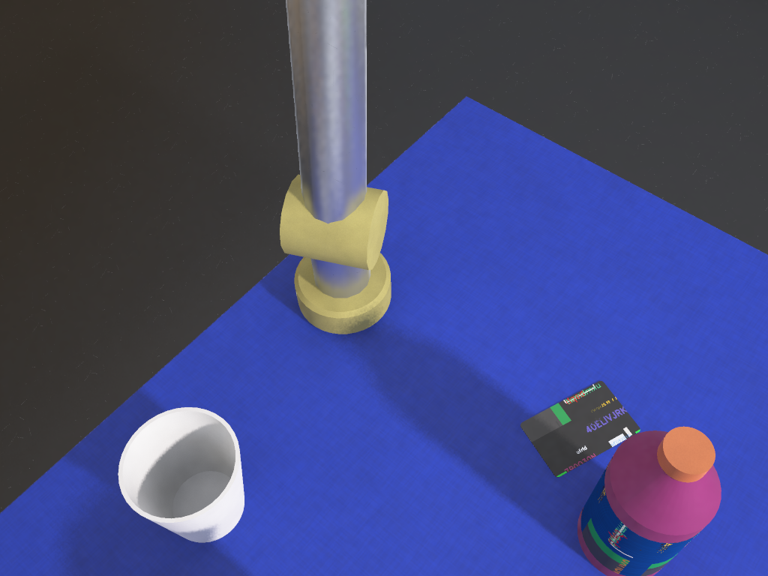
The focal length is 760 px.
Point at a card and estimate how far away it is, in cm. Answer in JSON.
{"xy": [579, 428], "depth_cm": 63.7}
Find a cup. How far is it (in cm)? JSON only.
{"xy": [184, 474], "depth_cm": 61.2}
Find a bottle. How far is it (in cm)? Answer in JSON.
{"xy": [650, 502], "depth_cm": 46.9}
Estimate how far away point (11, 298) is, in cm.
174.7
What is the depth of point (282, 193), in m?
1.907
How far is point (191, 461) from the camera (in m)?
0.607
